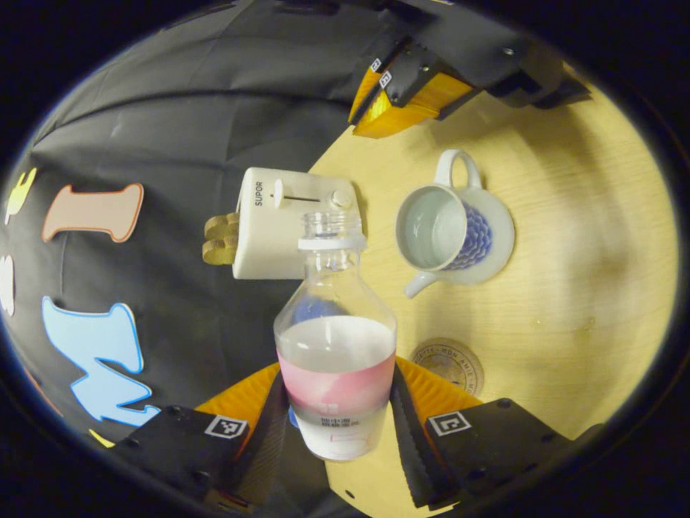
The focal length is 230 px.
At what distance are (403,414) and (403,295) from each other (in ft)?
0.698

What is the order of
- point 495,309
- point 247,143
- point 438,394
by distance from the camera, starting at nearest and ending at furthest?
point 438,394
point 495,309
point 247,143

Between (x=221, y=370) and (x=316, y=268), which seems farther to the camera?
(x=221, y=370)

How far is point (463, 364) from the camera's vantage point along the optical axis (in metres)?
0.194

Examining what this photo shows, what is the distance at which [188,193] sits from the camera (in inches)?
15.07

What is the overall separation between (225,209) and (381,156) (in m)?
0.333

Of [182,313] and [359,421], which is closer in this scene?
[359,421]

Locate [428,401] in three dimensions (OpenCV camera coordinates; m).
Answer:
(0.039, 0.073, 0.080)

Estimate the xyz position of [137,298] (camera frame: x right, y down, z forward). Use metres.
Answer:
(-0.397, 0.085, 0.301)

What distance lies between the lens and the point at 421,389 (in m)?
0.092

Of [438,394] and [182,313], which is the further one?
[182,313]

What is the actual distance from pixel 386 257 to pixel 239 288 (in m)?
0.294

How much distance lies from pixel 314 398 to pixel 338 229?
87 millimetres

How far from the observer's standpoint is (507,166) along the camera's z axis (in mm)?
169

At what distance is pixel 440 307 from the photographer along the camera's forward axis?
0.233 meters

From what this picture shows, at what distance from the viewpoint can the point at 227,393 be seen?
0.082 m

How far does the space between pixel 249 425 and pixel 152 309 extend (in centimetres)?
41.8

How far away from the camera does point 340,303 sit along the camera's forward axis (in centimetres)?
9.4

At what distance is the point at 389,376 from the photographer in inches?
3.92

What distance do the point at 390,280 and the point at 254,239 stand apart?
19.5 centimetres

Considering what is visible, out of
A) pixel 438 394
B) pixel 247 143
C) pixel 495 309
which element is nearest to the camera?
pixel 438 394

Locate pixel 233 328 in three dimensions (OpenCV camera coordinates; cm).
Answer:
(-21.8, 15.5, 39.6)

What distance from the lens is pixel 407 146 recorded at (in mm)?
280
